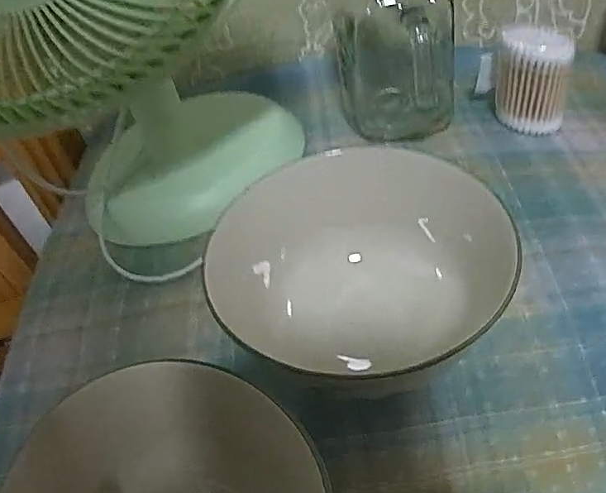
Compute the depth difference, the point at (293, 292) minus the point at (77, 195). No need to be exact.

Around -17 cm.

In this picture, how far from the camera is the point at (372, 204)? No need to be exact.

Around 24 cm.

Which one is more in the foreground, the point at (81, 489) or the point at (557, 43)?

The point at (81, 489).

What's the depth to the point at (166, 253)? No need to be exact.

Around 32 cm.

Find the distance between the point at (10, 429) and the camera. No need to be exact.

Around 25 cm.

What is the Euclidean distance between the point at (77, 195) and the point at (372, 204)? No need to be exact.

Around 27 cm.

